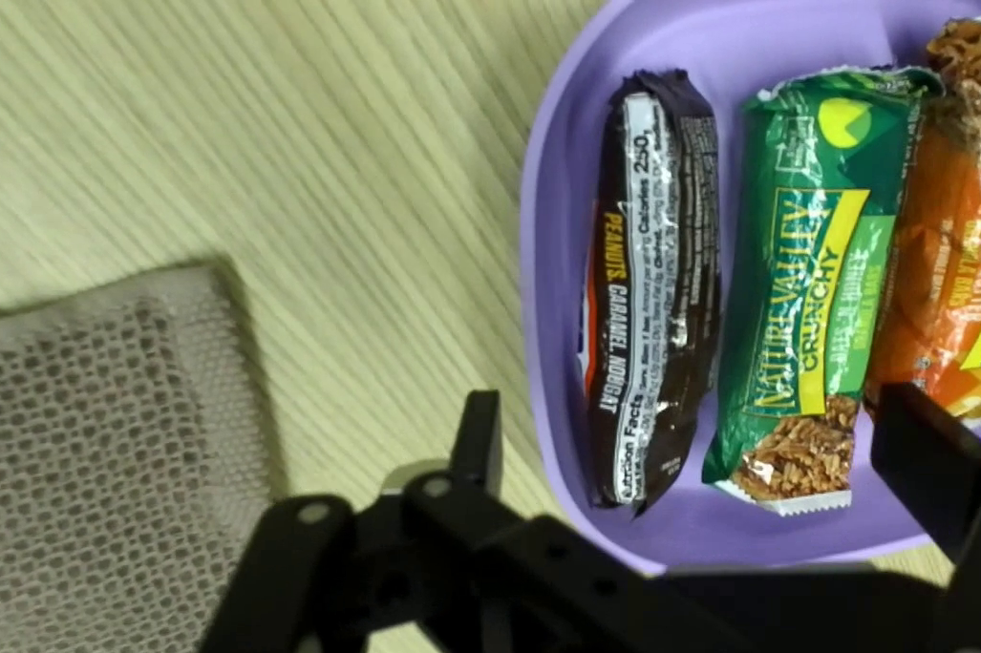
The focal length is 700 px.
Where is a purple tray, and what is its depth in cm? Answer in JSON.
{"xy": [551, 421], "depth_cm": 19.7}
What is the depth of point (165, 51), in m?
0.168
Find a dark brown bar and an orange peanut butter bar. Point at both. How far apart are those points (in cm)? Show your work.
Dark brown bar: pixel (652, 286), depth ≈ 18.4 cm
Orange peanut butter bar: pixel (962, 230), depth ≈ 19.2 cm
Difference across the image ≈ 8.8 cm
Depth difference = 19.2 − 18.4 = 0.8 cm
Distance = √(difference across the image² + depth difference²) = √(8.8² + 0.8²) = 8.8 cm
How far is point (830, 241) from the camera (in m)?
0.186
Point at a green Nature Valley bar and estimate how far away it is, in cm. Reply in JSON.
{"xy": [803, 296], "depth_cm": 19.1}
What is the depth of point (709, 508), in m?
0.234
